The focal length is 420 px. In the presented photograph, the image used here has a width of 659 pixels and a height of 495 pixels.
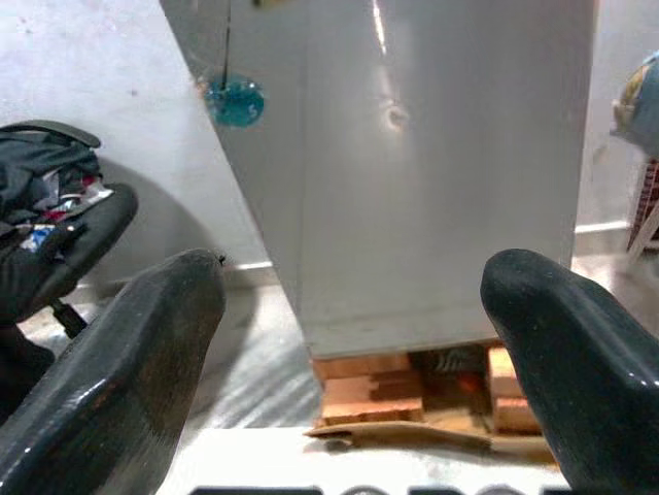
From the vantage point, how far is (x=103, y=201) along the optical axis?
40.53 inches

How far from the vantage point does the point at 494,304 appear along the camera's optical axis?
97 mm

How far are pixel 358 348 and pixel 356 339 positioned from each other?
0.02 meters

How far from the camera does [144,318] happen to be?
0.07 m

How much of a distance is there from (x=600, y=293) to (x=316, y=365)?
85.1cm

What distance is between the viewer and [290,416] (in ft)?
3.18

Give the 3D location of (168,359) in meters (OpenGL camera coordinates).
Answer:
(-0.027, -0.018, -0.070)

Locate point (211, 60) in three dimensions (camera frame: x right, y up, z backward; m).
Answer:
(-0.136, 0.217, -0.476)

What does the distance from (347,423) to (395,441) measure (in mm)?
106

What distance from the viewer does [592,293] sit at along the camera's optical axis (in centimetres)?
7.3

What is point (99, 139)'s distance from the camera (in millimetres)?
1092

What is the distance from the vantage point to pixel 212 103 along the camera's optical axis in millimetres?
510

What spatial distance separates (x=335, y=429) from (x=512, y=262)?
846mm

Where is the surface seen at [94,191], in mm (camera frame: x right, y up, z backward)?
(-593, 147, -1047)

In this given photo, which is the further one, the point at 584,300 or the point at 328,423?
the point at 328,423

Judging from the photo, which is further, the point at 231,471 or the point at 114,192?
the point at 114,192

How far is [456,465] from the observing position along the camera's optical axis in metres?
0.80

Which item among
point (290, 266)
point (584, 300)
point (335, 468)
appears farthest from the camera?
point (335, 468)

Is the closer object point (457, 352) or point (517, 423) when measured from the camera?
point (517, 423)

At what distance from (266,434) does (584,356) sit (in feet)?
3.23

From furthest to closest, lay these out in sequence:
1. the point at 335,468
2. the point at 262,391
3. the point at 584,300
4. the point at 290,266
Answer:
the point at 262,391 > the point at 335,468 > the point at 290,266 > the point at 584,300

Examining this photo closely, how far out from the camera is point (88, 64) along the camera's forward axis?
96.9 cm

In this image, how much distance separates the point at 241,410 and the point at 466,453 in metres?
0.52
